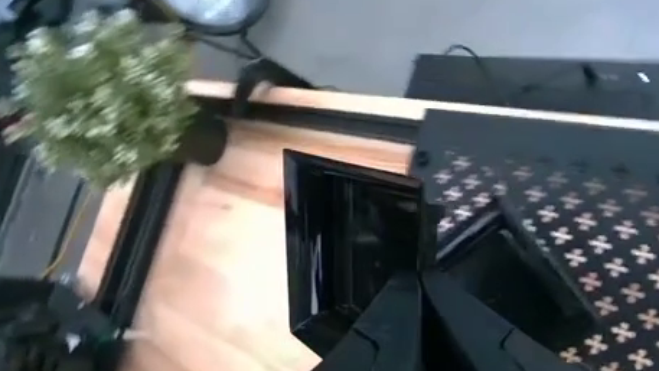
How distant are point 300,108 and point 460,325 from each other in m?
0.471

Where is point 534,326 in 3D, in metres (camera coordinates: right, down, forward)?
(0.080, 0.055, 0.172)

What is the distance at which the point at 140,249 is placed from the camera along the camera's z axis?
0.656 meters

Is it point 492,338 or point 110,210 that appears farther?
point 110,210

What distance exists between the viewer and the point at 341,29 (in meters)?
1.784

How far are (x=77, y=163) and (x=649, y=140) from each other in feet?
1.656

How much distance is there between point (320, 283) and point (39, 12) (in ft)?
13.298

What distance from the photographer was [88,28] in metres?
0.489

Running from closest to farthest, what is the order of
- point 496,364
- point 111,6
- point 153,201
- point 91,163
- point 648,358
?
point 496,364 < point 648,358 < point 91,163 < point 153,201 < point 111,6

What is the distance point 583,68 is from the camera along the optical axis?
0.686 metres

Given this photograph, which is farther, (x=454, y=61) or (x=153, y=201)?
(x=454, y=61)

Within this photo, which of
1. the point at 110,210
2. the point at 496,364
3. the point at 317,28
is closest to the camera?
the point at 496,364

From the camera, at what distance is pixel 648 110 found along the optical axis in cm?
61.7

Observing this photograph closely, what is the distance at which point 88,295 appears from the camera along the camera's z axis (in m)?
0.727

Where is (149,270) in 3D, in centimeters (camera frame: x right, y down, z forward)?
(-24.1, 11.6, 65.5)

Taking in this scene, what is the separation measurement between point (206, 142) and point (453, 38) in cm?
108.6

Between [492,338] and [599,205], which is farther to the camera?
[599,205]

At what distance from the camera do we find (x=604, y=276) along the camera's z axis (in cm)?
17.7

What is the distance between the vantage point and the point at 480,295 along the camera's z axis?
0.625 ft

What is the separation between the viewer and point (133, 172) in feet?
1.646

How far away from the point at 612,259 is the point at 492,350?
0.478 ft

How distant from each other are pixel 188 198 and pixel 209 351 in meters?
0.205

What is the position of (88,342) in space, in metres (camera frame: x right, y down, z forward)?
(-0.310, 0.204, 0.631)
